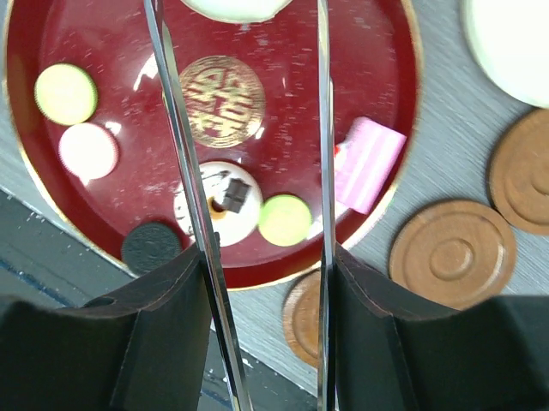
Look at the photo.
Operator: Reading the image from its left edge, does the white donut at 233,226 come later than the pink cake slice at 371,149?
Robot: No.
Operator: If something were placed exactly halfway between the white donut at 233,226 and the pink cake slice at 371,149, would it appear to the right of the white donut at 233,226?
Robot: Yes.
